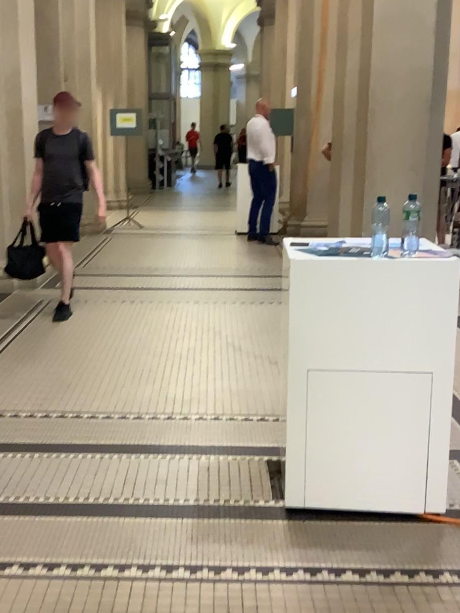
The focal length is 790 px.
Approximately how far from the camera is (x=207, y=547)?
111 inches

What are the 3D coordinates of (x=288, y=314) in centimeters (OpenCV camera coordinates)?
(21, 3, 292)

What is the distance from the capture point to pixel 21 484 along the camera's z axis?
3284 mm

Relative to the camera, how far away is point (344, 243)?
9.97 feet

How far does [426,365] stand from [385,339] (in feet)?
0.57

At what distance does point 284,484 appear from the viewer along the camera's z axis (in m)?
3.08

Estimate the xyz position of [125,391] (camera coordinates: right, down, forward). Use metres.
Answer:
(-0.60, 0.49, 4.49)

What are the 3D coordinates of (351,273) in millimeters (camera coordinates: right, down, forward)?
(438, -121, 2868)

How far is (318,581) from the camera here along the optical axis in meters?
2.62

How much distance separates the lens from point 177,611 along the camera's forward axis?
2.45 meters

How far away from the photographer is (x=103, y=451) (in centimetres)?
366

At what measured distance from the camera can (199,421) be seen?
4.09 metres

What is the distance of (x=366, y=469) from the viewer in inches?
118
